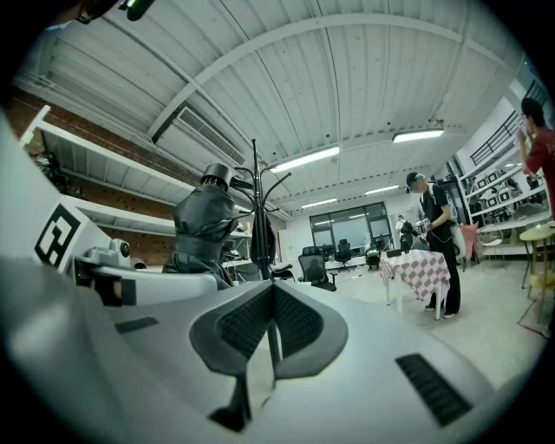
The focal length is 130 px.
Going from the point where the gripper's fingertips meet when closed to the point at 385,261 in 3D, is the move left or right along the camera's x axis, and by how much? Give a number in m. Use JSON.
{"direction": "right", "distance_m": 1.450}

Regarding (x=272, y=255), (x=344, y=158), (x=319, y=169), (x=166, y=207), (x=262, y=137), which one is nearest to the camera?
(x=272, y=255)

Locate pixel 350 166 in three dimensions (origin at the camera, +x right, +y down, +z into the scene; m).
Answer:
(1.847, -1.288, 2.878)

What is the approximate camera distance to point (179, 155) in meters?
1.57

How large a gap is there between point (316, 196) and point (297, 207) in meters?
0.94

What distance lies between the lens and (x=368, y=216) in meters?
4.49

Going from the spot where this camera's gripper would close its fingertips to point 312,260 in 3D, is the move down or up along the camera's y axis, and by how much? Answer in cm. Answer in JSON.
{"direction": "down", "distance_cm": 74.5}

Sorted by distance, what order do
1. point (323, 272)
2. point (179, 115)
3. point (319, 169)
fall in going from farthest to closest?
1. point (319, 169)
2. point (323, 272)
3. point (179, 115)

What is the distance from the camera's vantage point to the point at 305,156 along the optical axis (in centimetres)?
193.3

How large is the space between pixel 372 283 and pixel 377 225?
2.73 meters

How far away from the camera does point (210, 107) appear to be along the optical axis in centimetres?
129.8

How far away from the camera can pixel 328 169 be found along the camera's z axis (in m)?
3.00

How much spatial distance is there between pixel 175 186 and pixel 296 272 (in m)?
4.11

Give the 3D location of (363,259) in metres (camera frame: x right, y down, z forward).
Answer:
(3.440, 1.646, 4.478)

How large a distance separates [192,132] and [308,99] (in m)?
1.56

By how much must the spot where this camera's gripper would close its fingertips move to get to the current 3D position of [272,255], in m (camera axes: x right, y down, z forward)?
(-0.011, 0.137, 0.544)

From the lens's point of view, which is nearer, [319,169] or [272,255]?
[272,255]

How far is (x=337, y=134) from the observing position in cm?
192.6

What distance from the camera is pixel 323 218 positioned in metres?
4.91

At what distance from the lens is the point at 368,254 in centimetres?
348.1

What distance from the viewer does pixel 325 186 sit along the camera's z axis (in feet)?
12.60

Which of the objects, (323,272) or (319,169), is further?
(319,169)

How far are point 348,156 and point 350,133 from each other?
2.385ft

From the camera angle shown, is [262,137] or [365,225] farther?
[365,225]

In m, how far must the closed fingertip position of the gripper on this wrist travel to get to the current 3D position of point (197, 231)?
0.08

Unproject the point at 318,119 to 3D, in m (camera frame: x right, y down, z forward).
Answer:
(0.635, -1.480, 1.645)

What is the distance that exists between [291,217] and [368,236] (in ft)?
10.17
